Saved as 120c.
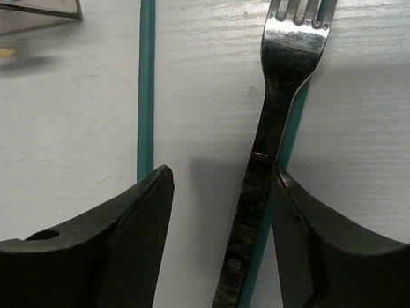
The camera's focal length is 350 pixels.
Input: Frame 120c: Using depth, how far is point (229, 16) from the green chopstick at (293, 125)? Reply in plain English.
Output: It's about 6 cm.
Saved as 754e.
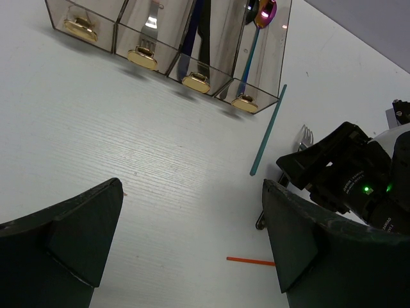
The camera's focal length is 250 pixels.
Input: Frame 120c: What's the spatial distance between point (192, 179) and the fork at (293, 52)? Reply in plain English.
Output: Around 8 cm.
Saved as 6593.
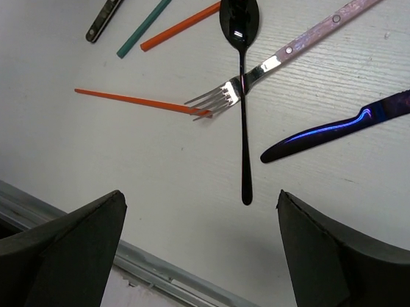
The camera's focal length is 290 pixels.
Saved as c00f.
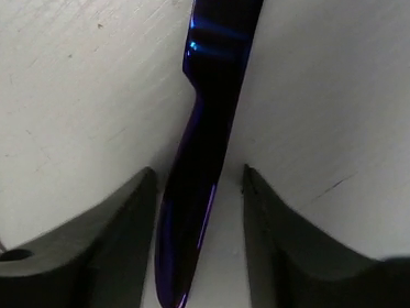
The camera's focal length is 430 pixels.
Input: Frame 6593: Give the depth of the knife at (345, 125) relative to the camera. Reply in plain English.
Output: It's about 25 cm away.
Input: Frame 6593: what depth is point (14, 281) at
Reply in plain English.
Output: Looks like 7 cm.
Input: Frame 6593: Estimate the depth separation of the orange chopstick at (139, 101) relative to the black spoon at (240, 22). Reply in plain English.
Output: It's 6 cm farther away.
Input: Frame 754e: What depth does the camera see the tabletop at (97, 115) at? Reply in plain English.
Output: It's about 33 cm away.
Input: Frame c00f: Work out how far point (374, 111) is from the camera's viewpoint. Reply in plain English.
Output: Somewhere near 13 cm.
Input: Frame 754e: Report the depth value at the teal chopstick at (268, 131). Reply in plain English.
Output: Around 43 cm.
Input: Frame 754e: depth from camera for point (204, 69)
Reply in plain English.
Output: It's roughly 33 cm from the lens.
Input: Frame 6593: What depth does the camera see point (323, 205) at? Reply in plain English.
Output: About 27 cm.
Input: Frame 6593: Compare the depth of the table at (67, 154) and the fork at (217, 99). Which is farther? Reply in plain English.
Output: The table is farther.
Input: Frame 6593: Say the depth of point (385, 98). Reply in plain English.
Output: 24 cm.
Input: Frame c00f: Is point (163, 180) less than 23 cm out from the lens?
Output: Yes
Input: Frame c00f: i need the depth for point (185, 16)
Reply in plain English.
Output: Looks like 12 cm.
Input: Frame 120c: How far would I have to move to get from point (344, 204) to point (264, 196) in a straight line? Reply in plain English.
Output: Looks like 4 cm.
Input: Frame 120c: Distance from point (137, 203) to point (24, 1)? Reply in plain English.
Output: It comes to 13 cm.
